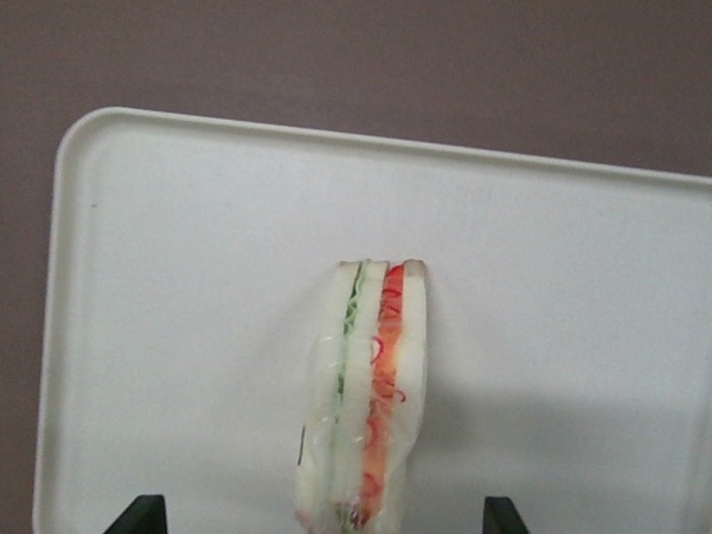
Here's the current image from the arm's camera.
> Relative to the gripper, where exactly is the tray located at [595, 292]: left/right, above/below, ahead/behind in cm?
right by 13.5 cm, up by 5.1 cm, forward by 13.7 cm
